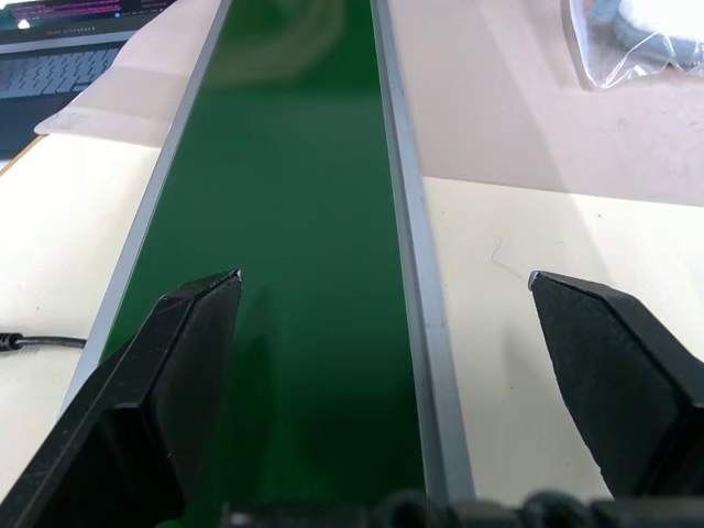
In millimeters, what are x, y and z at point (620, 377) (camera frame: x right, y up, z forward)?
(45, -19, 71)

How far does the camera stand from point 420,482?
0.094 metres

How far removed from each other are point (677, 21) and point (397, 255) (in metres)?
0.276

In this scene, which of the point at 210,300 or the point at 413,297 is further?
the point at 413,297

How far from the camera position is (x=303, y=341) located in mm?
111

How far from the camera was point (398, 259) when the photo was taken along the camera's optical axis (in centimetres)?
12.6

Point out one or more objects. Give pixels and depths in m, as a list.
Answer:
- belt [298,220]: 0.134 m

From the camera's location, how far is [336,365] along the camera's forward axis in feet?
0.353

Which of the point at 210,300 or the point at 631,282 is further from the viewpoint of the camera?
the point at 631,282

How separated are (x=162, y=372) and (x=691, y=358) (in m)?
0.078

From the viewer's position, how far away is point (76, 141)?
9.99 inches

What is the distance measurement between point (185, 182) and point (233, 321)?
0.072m

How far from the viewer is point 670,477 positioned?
64 mm

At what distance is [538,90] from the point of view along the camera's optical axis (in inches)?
11.11

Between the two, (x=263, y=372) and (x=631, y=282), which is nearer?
(x=263, y=372)

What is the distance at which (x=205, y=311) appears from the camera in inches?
3.08

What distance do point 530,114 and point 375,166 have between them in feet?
0.549

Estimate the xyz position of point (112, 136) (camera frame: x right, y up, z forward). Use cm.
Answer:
(-13.8, 7.5, 25.1)
